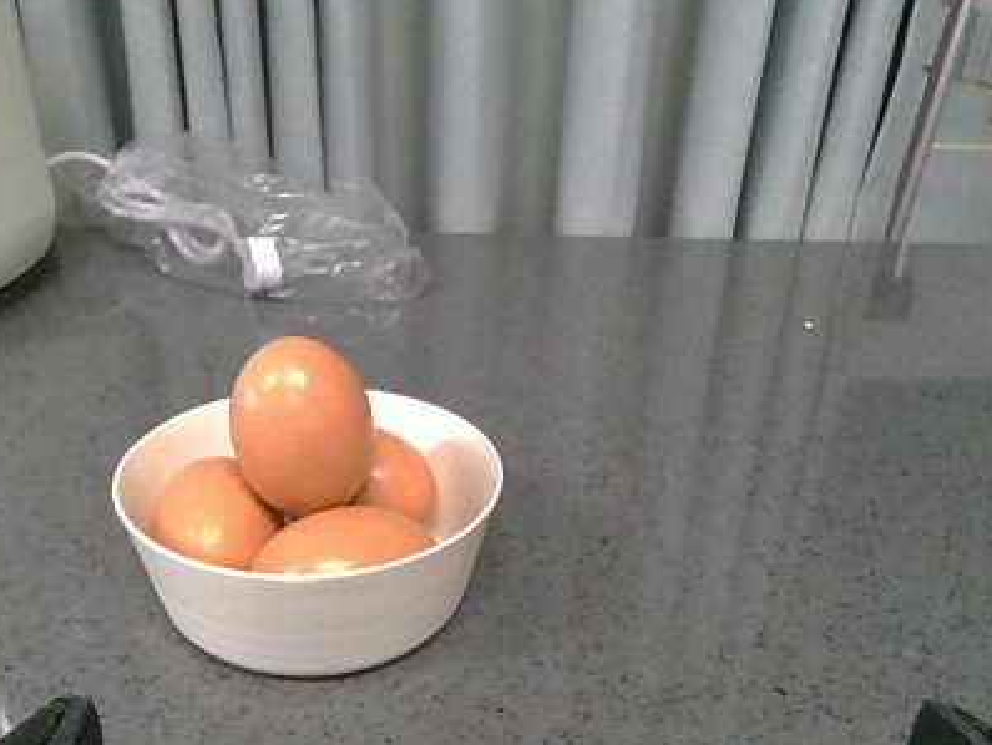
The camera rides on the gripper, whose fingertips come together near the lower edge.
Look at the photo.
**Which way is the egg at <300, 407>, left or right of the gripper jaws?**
left

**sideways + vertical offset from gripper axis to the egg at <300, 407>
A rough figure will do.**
38 millimetres left, 46 millimetres down

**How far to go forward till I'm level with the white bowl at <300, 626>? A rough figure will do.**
142 millimetres

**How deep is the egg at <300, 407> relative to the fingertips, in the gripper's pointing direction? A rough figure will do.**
181 millimetres

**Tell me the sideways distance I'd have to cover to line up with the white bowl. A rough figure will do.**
37 millimetres left

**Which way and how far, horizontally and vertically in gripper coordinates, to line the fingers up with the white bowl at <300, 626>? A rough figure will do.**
37 millimetres left, 94 millimetres down

